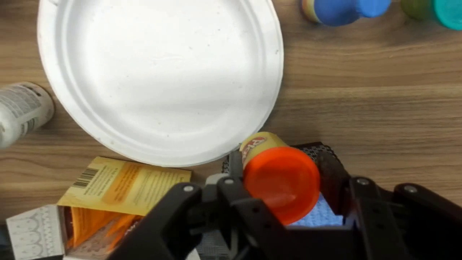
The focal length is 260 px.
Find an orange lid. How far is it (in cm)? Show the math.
Pixel: (283, 185)
Opposite edges: (257, 155), (313, 206)
Size in pixels = sqrt((313 - 257)**2 + (206 - 155)**2) = 76 px
True size ~ 4.7 cm
Depth = focal length * true size / size in pixels = 260 * 4.7 / 76 = 16.1 cm
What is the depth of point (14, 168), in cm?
31.5
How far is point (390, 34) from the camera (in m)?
0.247
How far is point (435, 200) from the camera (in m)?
0.110
